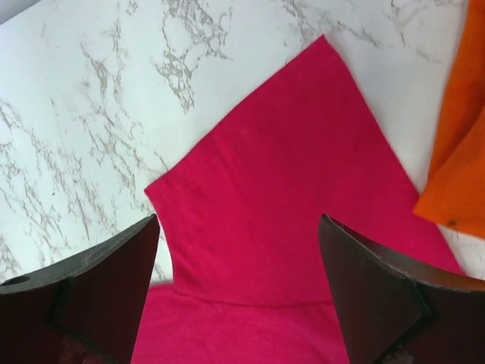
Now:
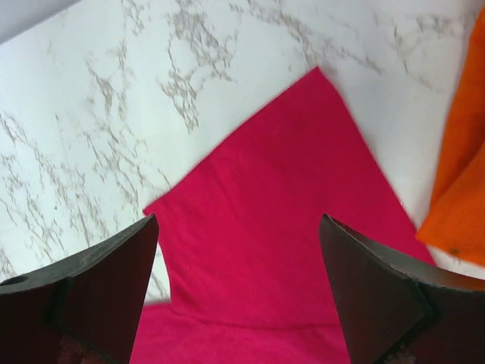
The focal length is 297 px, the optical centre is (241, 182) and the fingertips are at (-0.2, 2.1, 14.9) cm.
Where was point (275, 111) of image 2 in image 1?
[279, 84]
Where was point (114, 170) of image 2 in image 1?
[110, 153]
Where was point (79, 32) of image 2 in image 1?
[72, 13]
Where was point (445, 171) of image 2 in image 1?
[442, 143]
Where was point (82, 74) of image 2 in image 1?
[76, 57]
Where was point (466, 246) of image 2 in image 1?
[464, 218]
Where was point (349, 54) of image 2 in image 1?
[345, 27]
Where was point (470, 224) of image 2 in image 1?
[468, 195]
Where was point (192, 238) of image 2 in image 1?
[194, 217]
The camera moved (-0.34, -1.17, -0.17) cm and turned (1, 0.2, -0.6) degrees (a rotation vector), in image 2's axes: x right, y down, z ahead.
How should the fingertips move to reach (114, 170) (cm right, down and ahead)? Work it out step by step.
Match in image 1: (110, 153)
Lens distortion: small
Corrected for the turn = (110, 153) rotated by (-1, -0.2, 0.6) degrees = (109, 157)
Shift in y = 157 - 170 = -13 px
Pixels from centre = 157 - 182 = -25 px
Depth = (focal length * move down - pixels from centre * move ahead) / shift = (297 * (-1.17) - (-25) * (-0.17)) / (-13) = (-347.49 - 4.25) / (-13) = -351.74 / (-13) = 27.1 cm
Right of the camera = (x - centre x) * depth / focal length = (114 - 241) * 27.1 / 297 = -11.6 cm
Down from the camera = (y - centre y) * depth / focal length = (170 - 182) * 27.1 / 297 = -1.1 cm
From the fingertips = (right, down, depth) - fingertips = (-11.6, -1.1, 27.1) - (-0.2, 2.1, 14.9) = (-11.4, -3.2, 12.2) cm
Between the fingers? no
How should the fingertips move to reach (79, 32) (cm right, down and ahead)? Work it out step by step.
Match in image 1: (72, 13)
Lens distortion: small
Corrected for the turn = (72, 13) rotated by (-1, -0.2, 0.6) degrees = (74, 18)
Shift in y = 18 - 32 = -14 px
Pixels from centre = 18 - 182 = -164 px
Depth = (focal length * move down - pixels from centre * move ahead) / shift = (297 * (-1.17) - (-164) * (-0.17)) / (-14) = (-347.49 - 27.88) / (-14) = -375.37 / (-14) = 26.8 cm
Right of the camera ≈ -14.8 cm
Down from the camera ≈ -13.8 cm
From the fingertips = (right, down, depth) - fingertips = (-14.8, -13.8, 26.8) - (-0.2, 2.1, 14.9) = (-14.6, -15.9, 11.9) cm
Between the fingers? no
